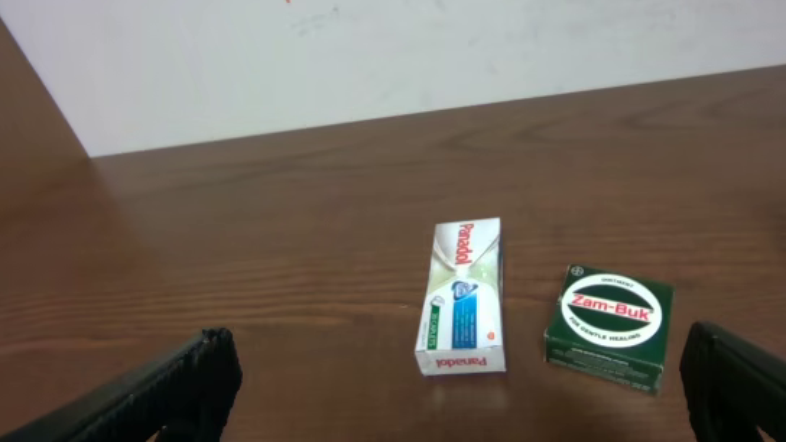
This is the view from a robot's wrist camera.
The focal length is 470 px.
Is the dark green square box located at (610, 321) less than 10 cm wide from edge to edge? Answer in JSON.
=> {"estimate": true}
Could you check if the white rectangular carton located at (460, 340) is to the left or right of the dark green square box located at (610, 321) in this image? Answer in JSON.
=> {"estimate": "left"}
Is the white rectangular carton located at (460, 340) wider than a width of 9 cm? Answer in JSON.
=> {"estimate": false}
